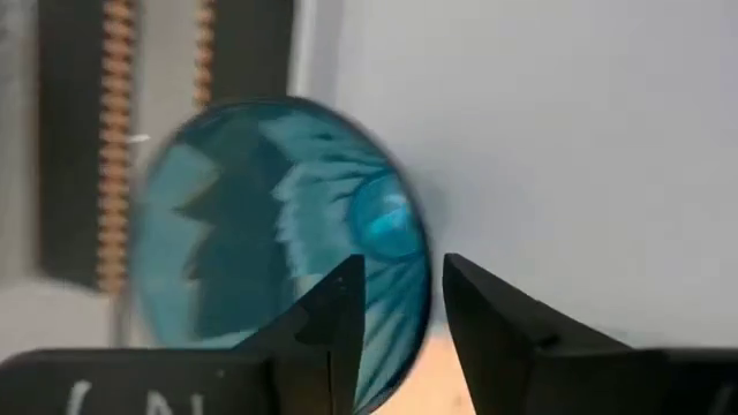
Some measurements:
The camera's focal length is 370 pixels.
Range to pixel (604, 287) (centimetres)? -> 21.3 centimetres
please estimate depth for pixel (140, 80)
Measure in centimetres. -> 30.6 centimetres
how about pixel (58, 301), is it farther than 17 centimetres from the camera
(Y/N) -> Y
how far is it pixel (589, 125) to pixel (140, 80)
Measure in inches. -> 13.1 inches
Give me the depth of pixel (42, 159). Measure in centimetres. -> 35.2 centimetres
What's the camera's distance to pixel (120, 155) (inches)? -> 12.6 inches
